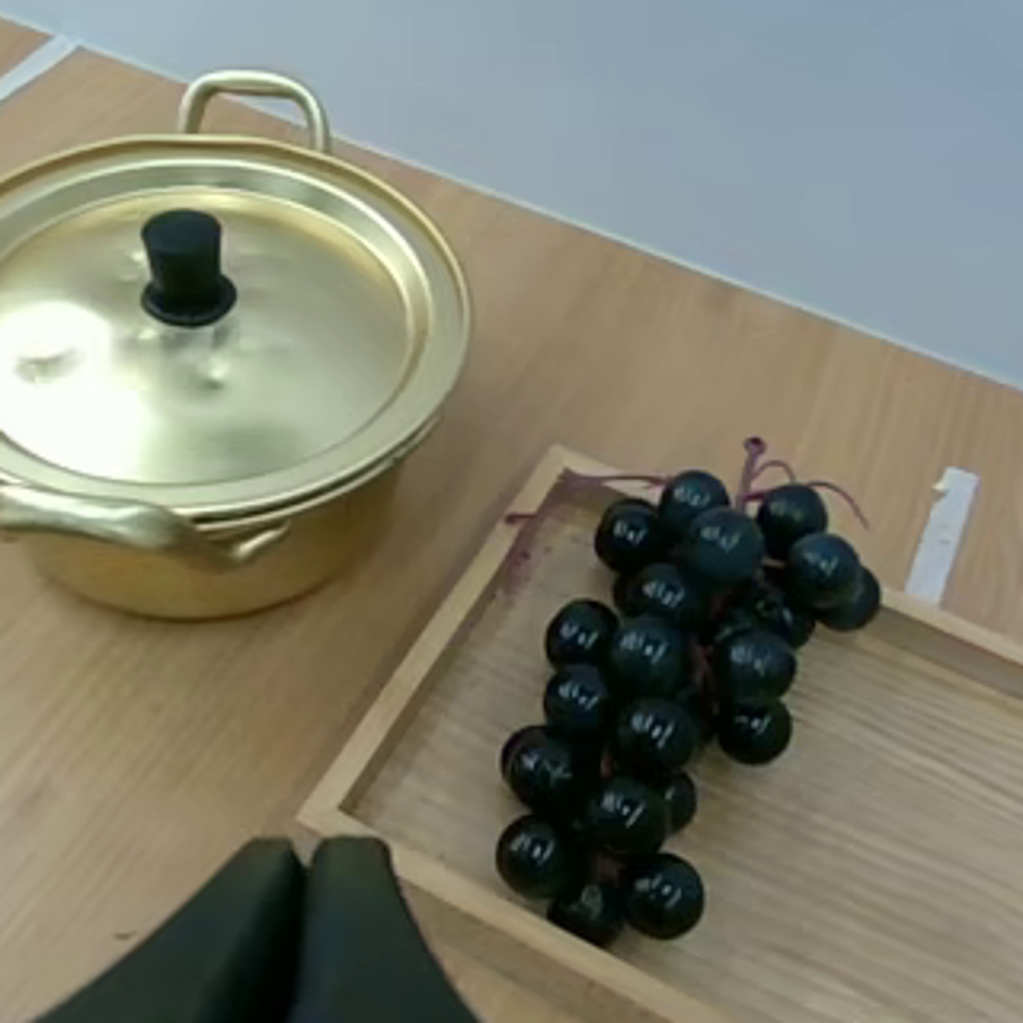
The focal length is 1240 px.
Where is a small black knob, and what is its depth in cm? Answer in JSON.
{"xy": [183, 263], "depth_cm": 34.8}
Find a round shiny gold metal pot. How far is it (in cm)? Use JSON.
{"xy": [270, 561], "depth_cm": 36.1}
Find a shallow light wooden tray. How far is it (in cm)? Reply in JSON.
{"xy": [1021, 867], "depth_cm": 34.6}
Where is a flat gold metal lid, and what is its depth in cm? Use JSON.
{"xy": [65, 353], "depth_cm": 35.4}
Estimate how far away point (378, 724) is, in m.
0.341
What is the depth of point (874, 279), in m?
0.488
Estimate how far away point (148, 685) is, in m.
0.372
